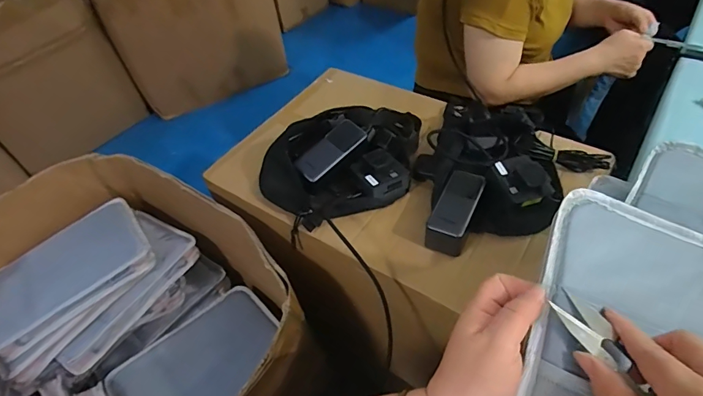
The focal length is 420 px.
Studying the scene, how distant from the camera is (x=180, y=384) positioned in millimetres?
736

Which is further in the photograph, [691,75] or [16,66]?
[16,66]

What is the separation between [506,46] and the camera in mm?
805

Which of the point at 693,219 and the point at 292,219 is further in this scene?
the point at 292,219

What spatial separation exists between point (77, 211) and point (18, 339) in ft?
0.890

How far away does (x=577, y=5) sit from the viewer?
0.942 metres

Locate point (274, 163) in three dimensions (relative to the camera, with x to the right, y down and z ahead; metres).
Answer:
(-0.128, -0.057, 0.691)

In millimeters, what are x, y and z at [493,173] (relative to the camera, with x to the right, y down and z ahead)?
(213, -36, 630)

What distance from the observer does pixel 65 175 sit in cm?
82.4

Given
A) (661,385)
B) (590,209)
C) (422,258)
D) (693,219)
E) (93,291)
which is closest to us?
(661,385)

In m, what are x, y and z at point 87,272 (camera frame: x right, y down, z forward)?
(-0.474, 0.134, 0.755)

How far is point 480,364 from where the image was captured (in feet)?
0.912

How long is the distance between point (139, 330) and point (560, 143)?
0.853 metres

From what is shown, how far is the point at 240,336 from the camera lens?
2.580 feet

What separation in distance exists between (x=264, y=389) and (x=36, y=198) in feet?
2.012

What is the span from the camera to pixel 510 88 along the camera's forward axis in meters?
0.820

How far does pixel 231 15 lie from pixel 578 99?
148.0 cm

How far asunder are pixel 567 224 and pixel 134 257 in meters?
0.725

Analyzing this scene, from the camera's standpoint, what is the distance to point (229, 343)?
77.9cm

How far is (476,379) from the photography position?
0.275 metres

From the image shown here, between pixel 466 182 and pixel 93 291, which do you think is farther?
pixel 93 291

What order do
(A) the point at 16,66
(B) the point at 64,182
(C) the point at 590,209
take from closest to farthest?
(C) the point at 590,209, (B) the point at 64,182, (A) the point at 16,66

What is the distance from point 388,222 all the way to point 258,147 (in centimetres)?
29.7
